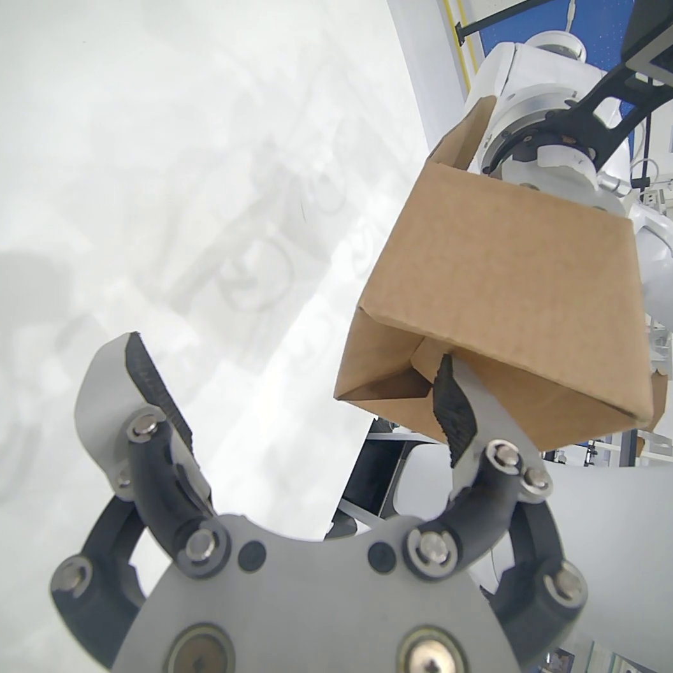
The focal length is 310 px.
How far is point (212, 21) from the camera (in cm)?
21.6
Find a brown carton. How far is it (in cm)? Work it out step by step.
Position in the image: (524, 281)
Opposite edges: (389, 237), (647, 344)
Span in the image = sqrt((647 - 389)^2 + (344 - 237)^2) = 279 px
Physical span ≈ 8.1 cm
Distance from the camera = focal length * physical span / span in the image = 310 * 8.1 / 279 = 9.0 cm
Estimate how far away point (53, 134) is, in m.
0.16
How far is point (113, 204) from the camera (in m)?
0.18
